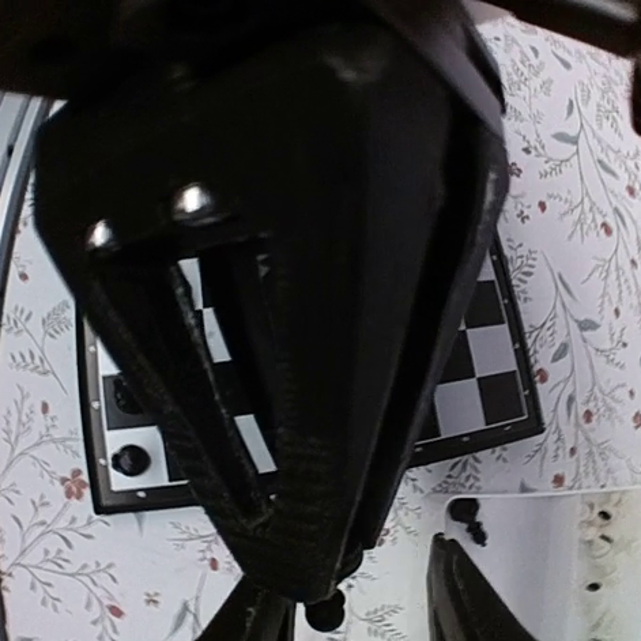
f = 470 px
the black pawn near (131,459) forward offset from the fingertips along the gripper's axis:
4.2 in.
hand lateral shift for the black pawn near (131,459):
Left by 4.7 in.
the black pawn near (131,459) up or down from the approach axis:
Down.
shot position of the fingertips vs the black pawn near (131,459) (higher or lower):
Lower.
